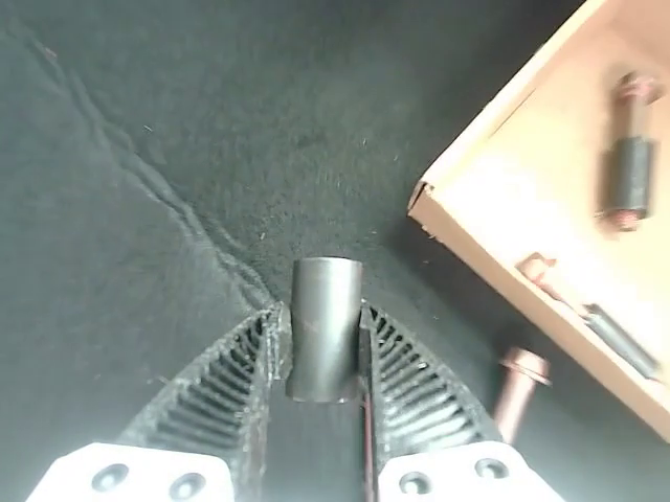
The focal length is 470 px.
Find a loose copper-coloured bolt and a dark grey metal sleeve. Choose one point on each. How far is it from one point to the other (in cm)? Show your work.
Loose copper-coloured bolt: pixel (519, 393), depth ≈ 21.1 cm
Dark grey metal sleeve: pixel (326, 336), depth ≈ 12.5 cm
Gap across the image ≈ 9.4 cm
Depth gap = 21.1 - 12.5 = 8.6 cm
Distance = sqrt(gap across the image^2 + depth gap^2) = sqrt(9.4^2 + 8.6^2) = 12.7 cm
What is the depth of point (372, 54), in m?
0.254
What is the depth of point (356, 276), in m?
0.132
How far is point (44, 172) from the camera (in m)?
0.240
